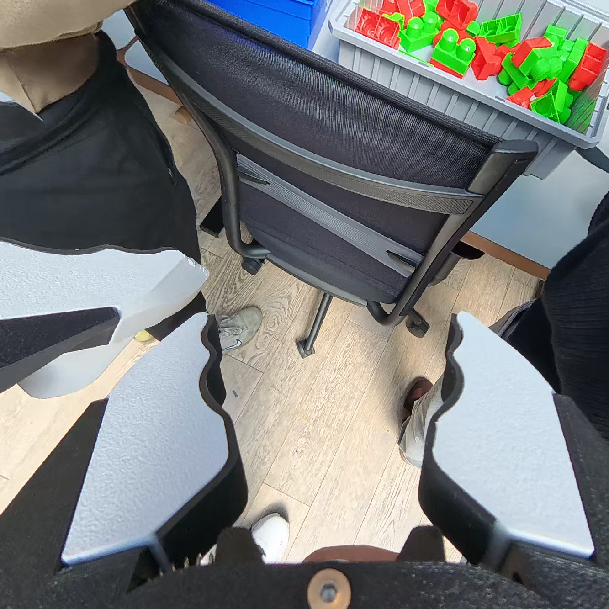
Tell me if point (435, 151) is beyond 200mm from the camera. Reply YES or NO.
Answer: YES.
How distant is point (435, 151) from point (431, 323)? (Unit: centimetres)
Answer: ~99.3cm.
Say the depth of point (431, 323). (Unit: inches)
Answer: ~50.7in.
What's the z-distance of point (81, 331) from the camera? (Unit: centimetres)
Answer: ~9.9cm.
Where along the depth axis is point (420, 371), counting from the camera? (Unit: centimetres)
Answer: ~122.5cm.
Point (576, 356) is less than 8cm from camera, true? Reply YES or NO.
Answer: NO.
